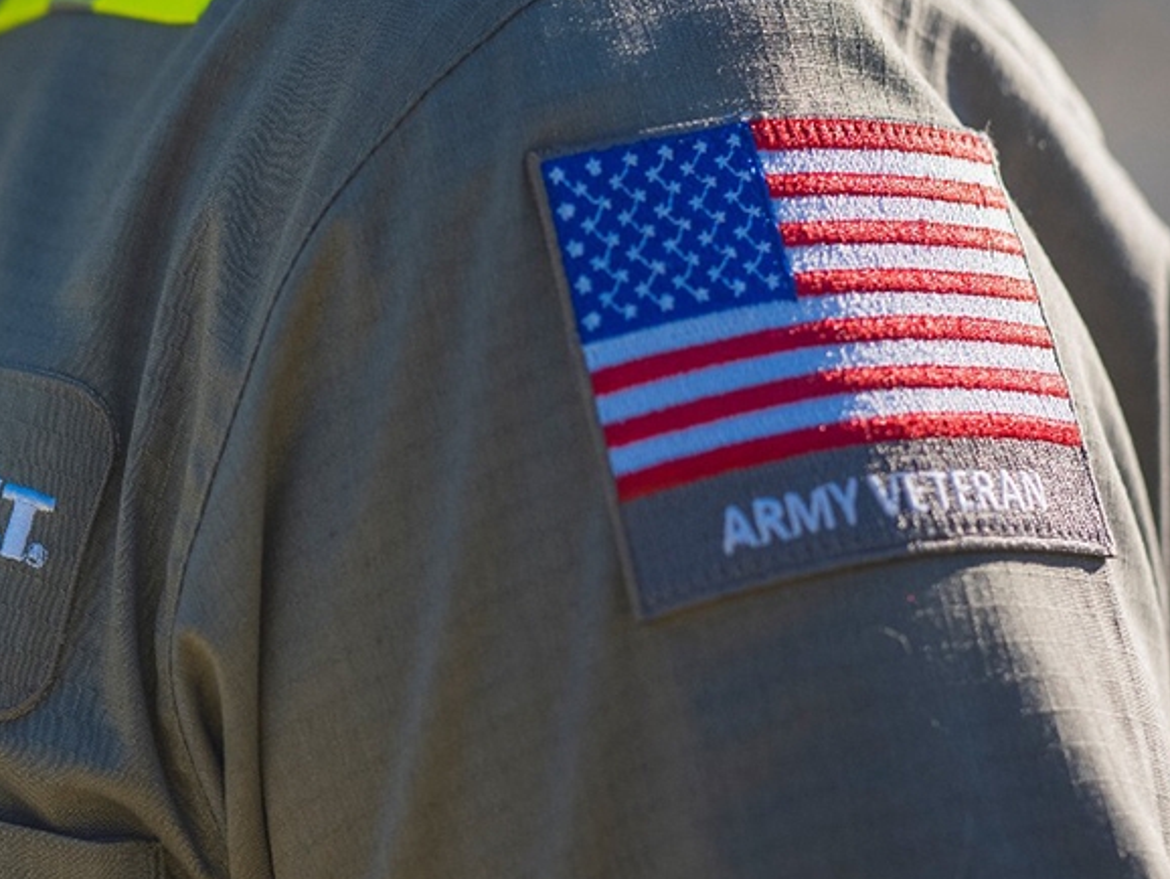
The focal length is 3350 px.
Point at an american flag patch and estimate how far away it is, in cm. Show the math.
Pixel: (818, 339)
Edge pixels: (537, 169), (1106, 537)
Apparent size = √((1106 - 537)² + (537 - 169)²) = 678 px
Actual size ≈ 11.4 cm
Distance = focal length · actual size / apparent size = 3350 · 11.4 / 678 = 56.3 cm
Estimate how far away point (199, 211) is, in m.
0.60
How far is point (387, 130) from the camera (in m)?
0.58
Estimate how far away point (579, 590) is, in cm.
55.3
